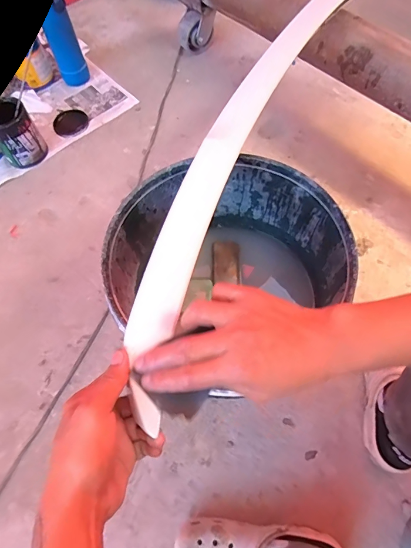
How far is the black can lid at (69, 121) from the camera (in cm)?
99.6
